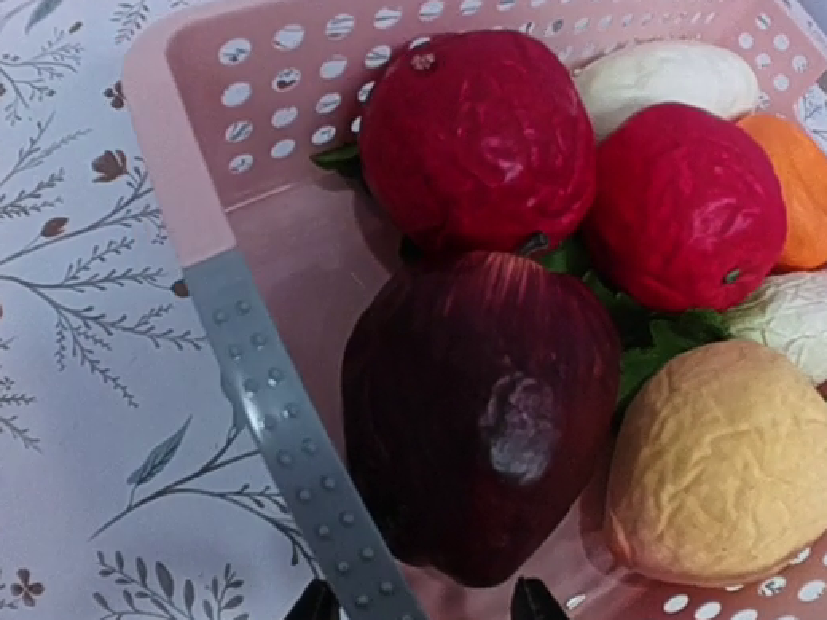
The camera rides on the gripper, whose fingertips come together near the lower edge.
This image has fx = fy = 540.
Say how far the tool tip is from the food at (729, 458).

8.5cm

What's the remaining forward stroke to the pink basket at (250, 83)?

9.2cm

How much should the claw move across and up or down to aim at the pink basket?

Left by 5.0cm / up by 9.0cm

